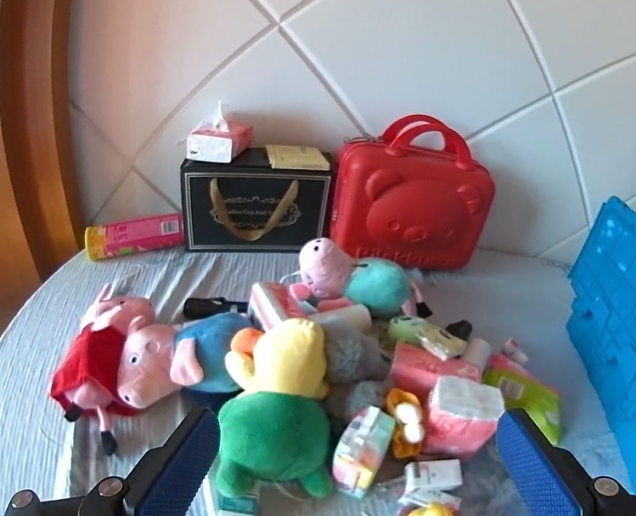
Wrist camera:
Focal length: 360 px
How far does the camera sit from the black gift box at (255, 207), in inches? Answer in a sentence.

From where the picture was taken, the black gift box at (255, 207) is about 25.8 in away.

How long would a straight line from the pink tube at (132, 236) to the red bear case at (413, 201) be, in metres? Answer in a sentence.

The distance separating the pink tube at (132, 236) and the red bear case at (413, 201) is roughly 0.530 m.

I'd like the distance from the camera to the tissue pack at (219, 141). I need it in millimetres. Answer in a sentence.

The tissue pack at (219, 141) appears at a camera distance of 576 mm.

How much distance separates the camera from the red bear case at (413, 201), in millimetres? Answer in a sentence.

The camera sees the red bear case at (413, 201) at a depth of 607 mm.

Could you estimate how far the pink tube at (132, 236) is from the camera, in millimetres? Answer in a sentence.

Along the camera's viewing axis, the pink tube at (132, 236) is 640 mm out.

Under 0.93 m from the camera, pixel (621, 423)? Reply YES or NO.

YES

